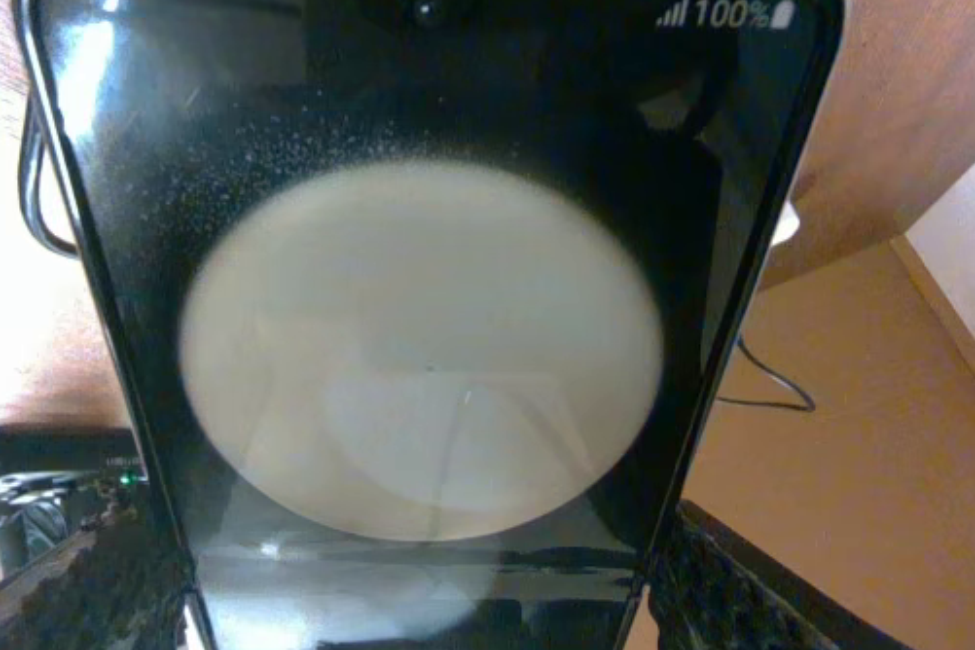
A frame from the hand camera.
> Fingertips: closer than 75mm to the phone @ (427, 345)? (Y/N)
Y.
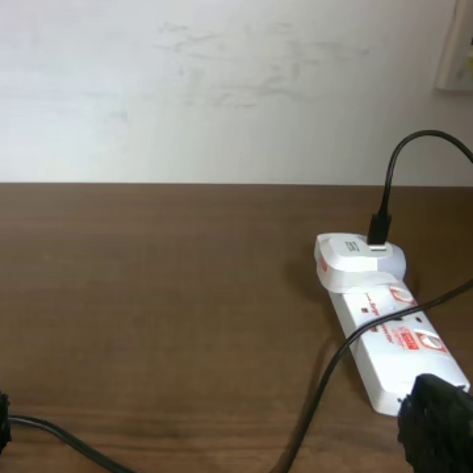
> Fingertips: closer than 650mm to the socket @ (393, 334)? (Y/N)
Y.
